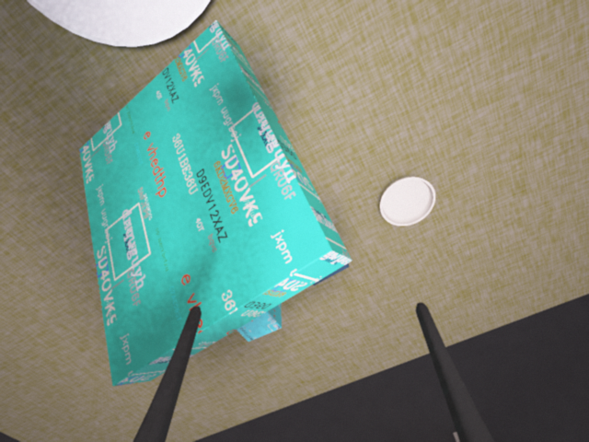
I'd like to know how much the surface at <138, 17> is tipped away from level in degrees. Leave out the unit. 36
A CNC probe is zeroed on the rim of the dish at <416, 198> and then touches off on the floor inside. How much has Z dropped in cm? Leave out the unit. 0.6
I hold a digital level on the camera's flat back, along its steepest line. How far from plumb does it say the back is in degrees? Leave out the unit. 57
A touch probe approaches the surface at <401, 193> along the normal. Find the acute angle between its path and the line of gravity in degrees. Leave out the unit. 0
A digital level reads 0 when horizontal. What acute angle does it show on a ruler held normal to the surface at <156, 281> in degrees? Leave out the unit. 33
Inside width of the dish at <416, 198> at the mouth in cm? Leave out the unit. 5.2
